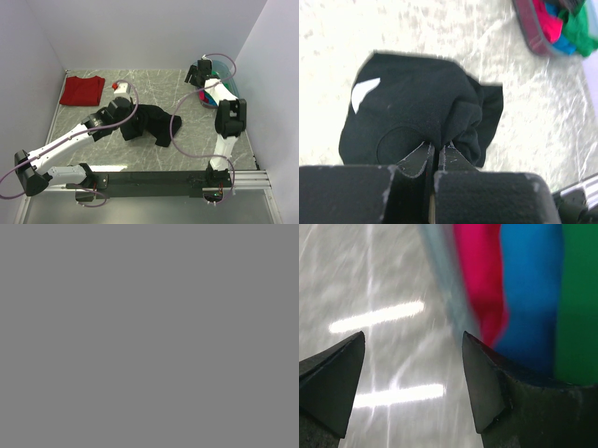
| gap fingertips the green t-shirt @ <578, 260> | 0.100 m. |
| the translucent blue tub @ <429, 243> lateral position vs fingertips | 0.014 m right. |
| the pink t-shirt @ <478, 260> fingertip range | 0.071 m. |
